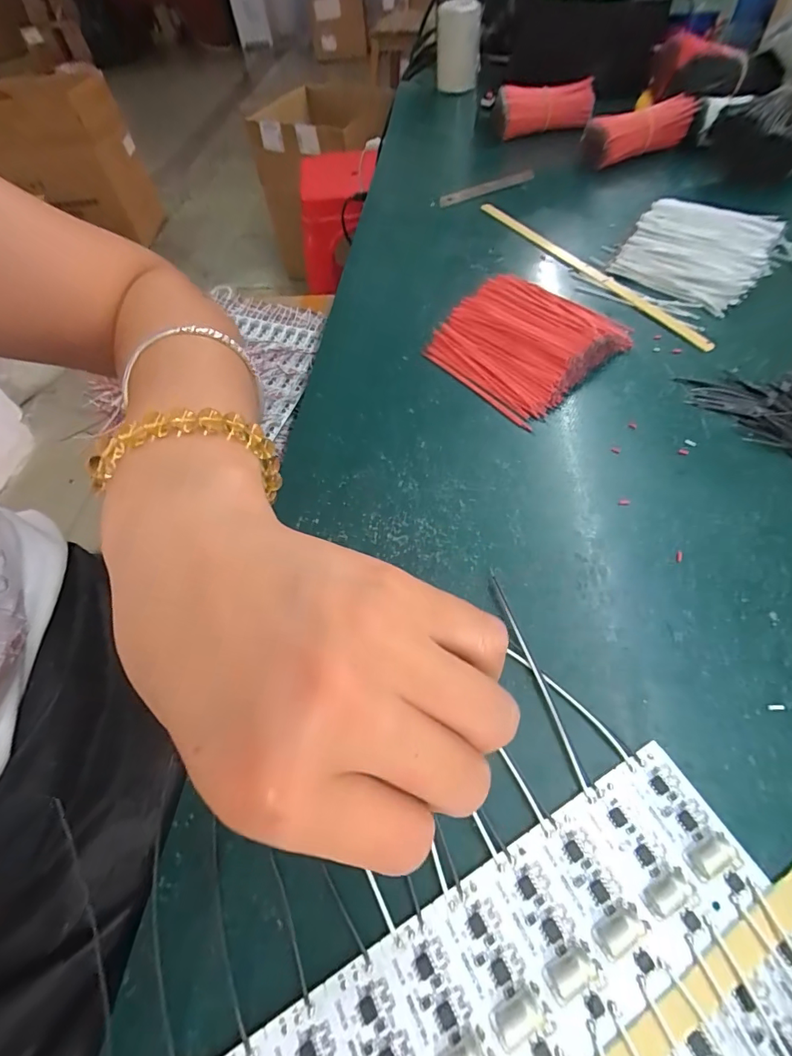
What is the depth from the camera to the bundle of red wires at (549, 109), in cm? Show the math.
Edge pixels: (491, 115), (595, 99)
Real size across the line of sight ≈ 10.4 cm
Apparent size = √((595 - 491)² + (115 - 99)²) = 105 px
Focal length ≈ 450 px
Depth = focal length × real size / apparent size = 450 × 10.4 / 105 = 44.6 cm
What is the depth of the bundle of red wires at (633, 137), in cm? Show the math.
Edge pixels: (580, 148), (694, 118)
Real size across the line of sight ≈ 10.5 cm
Apparent size = √((694 - 580)² + (148 - 118)²) = 118 px
Depth = focal length × real size / apparent size = 450 × 10.5 / 118 = 40.0 cm
